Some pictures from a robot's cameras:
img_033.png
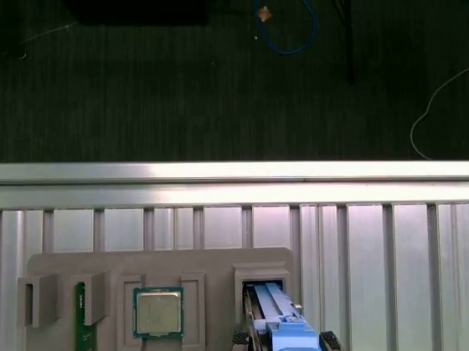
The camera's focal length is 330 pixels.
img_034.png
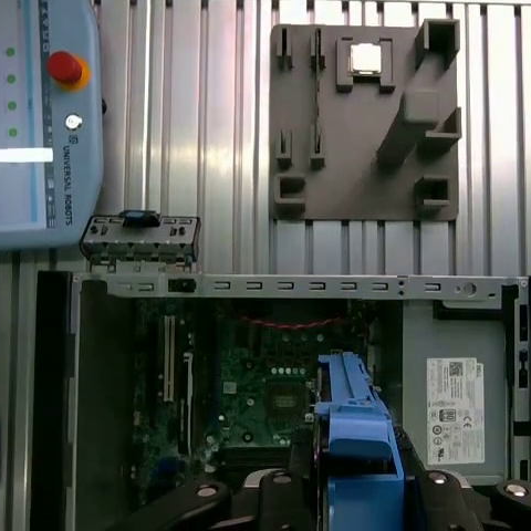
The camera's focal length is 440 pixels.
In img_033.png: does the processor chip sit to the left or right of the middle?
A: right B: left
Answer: B: left
